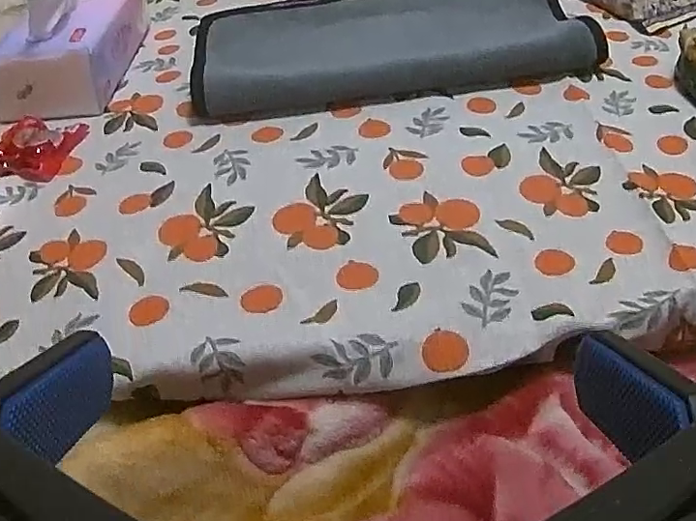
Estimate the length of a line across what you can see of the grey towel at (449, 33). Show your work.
Real size ≈ 30.2 cm
Edges: (191, 67), (589, 15)
Size in the image = √((589 − 191)² + (67 − 15)²) = 401 px
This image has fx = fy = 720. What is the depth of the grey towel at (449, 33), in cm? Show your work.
Distance from the camera = focal length × real size ÷ size in the image = 720 × 30.2 ÷ 401 = 54.2 cm
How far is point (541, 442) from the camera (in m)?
0.30
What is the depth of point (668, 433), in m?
0.10
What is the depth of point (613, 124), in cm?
46.0
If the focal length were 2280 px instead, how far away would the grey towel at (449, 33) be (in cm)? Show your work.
Distance from the camera = focal length × real size ÷ size in the image = 2280 × 30.2 ÷ 401 = 171.7 cm
